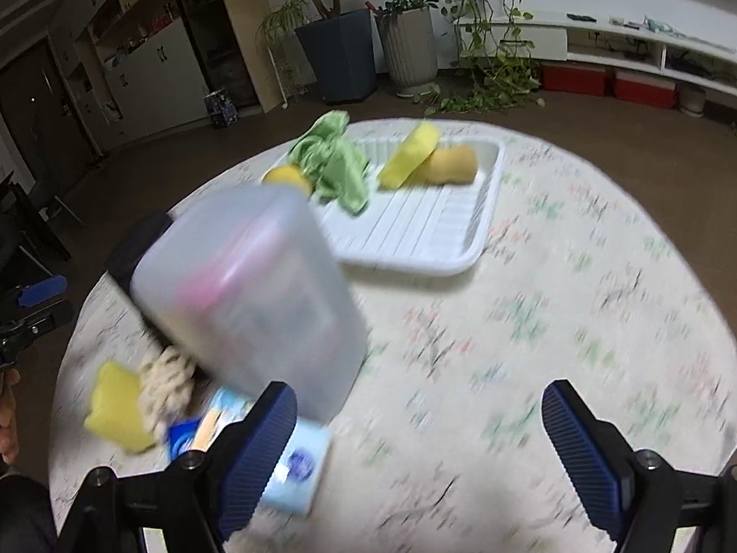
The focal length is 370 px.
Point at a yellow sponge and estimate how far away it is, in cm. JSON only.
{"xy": [411, 155], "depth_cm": 33.0}
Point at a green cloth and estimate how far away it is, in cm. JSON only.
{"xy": [334, 161], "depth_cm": 35.0}
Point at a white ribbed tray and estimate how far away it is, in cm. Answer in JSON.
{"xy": [453, 233], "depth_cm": 30.9}
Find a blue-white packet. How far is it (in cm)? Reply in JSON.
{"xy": [292, 471], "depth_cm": 17.0}
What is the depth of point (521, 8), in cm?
138.4
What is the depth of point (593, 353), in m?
0.215
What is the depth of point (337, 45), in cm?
154.7
